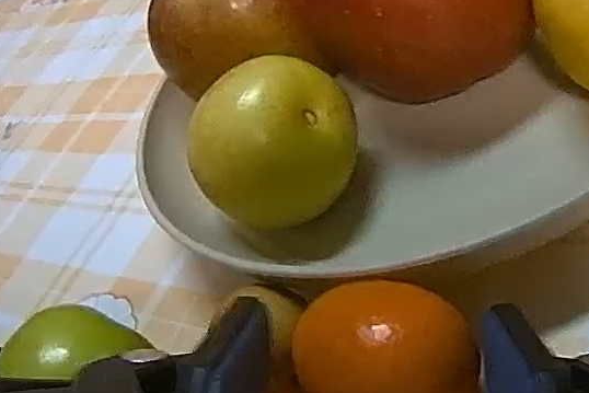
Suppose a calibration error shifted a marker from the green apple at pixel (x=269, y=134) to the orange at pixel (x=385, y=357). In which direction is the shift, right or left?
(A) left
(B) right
B
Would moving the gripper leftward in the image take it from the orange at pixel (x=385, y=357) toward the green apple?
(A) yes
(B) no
A
